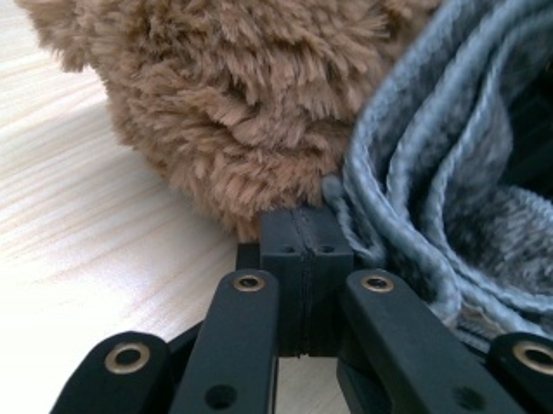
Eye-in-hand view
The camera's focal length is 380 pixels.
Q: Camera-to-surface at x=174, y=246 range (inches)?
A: 5.8 in
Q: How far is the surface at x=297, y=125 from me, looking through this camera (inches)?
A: 3.8 in
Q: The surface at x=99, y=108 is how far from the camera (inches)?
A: 8.2 in
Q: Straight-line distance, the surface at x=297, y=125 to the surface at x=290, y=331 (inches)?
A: 2.0 in
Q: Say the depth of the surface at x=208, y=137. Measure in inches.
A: 3.8 in
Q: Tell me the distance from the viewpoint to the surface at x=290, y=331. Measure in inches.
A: 3.2 in
